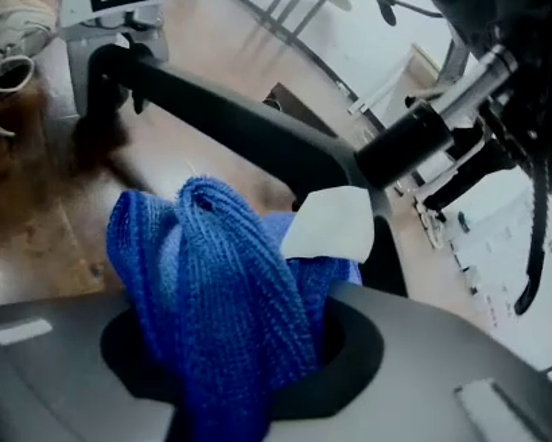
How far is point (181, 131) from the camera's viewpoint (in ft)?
0.899

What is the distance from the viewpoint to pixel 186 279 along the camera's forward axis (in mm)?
69

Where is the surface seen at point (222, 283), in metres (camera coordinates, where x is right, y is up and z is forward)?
(-0.018, -0.023, 0.071)

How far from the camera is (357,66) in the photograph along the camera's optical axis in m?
1.849

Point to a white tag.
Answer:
[330, 223]

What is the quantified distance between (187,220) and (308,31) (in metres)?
2.770

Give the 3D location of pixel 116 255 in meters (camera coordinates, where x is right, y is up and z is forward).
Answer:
(-0.064, -0.017, 0.070)

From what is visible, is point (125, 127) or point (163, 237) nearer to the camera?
point (163, 237)

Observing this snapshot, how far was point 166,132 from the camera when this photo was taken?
0.254 metres

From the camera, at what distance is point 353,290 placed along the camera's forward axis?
0.289ft

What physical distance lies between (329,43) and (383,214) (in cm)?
260.2

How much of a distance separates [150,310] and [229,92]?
0.180m

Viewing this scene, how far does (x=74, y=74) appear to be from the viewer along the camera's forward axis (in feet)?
0.338

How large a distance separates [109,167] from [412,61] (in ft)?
6.382

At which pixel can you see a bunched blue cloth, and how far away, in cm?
(216, 291), 7.1 cm

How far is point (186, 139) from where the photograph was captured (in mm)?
275

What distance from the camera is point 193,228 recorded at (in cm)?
7.2

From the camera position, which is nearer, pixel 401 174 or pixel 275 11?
pixel 401 174
